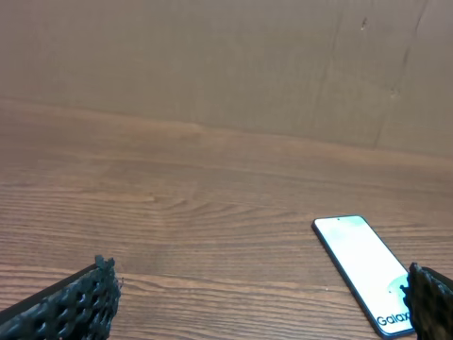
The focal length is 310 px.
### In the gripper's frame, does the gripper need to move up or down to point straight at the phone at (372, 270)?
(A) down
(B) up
A

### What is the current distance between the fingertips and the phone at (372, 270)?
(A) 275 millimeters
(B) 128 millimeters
A

